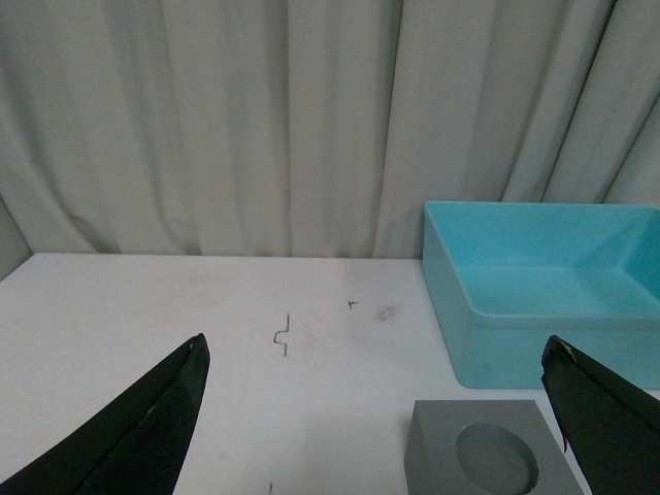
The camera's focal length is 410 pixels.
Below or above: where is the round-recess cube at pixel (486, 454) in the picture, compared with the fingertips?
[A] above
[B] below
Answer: [B] below
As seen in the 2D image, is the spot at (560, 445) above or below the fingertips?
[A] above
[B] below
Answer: [B] below
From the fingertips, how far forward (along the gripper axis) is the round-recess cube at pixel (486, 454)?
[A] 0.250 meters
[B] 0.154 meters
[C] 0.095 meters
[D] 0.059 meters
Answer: [C] 0.095 meters
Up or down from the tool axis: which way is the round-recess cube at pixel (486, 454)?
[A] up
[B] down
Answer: [B] down
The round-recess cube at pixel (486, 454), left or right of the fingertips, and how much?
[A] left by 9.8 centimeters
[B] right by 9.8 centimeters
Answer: [B] right by 9.8 centimeters
